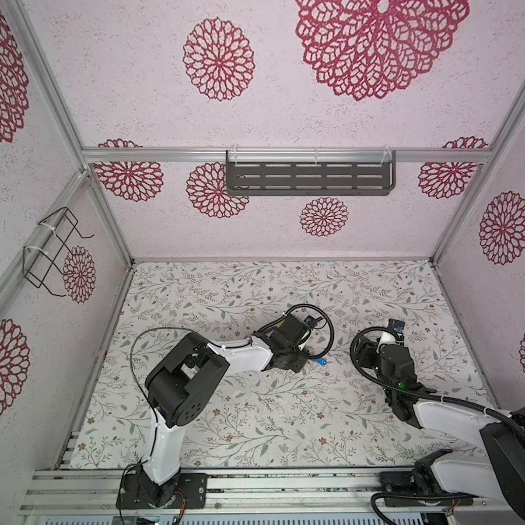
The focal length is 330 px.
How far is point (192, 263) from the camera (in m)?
1.237
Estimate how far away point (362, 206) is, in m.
1.114
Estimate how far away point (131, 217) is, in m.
1.131
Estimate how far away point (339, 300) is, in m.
1.122
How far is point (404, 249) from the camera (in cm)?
126.8
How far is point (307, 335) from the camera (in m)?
0.819
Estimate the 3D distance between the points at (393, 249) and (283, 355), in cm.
76.0
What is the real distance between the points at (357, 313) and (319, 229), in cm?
33.8
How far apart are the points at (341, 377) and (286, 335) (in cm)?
28.2
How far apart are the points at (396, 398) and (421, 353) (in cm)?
35.5
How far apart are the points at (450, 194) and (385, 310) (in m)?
0.439
